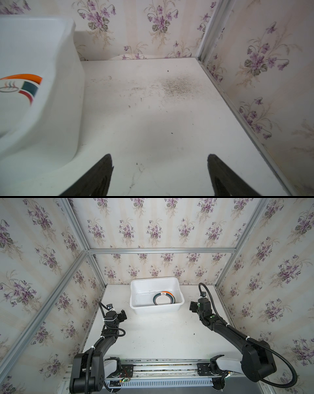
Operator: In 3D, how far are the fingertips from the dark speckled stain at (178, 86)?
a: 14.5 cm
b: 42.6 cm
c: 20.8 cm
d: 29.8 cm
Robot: d
